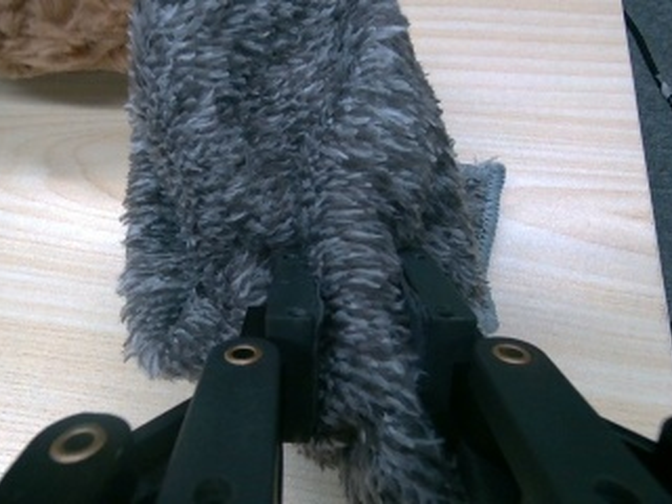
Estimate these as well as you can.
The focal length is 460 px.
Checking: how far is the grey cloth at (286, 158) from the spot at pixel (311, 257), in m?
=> Measured in 3D, the distance from the grey cloth at (286, 158) to the spot at pixel (311, 257) is 0.024 m.
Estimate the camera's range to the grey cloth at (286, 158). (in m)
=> The range from the camera to the grey cloth at (286, 158) is 0.100 m.
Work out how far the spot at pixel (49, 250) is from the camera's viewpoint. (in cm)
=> The z-distance from the camera to the spot at pixel (49, 250) is 16.3 cm.
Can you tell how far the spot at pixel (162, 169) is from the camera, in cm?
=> Seen from the camera, the spot at pixel (162, 169) lies at a depth of 10.4 cm.
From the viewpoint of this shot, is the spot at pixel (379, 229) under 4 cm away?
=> no
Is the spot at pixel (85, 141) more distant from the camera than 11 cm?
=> yes
